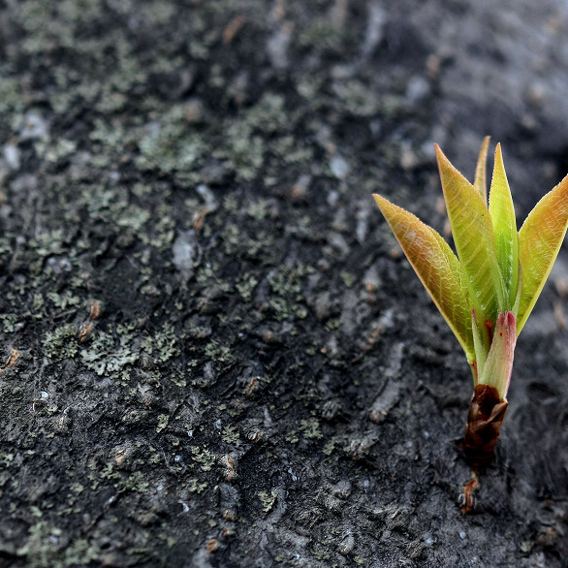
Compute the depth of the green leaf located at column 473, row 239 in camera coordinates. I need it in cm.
About 12.1 cm from the camera.

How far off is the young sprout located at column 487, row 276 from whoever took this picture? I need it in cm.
Roughly 12.2 cm.

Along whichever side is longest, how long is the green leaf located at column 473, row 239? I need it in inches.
1.0 in or so.

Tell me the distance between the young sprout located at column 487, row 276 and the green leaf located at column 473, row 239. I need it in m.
About 0.006 m.

